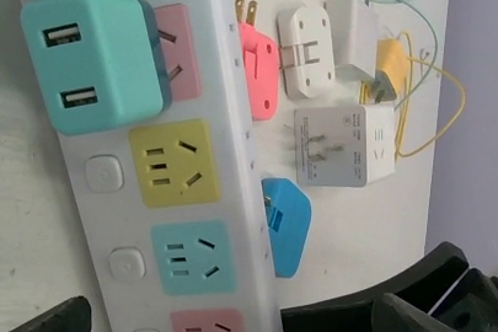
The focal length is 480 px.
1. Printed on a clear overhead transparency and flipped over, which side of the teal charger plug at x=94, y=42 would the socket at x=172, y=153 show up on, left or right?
left
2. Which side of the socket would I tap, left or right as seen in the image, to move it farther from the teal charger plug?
left
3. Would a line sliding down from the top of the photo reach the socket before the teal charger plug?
no
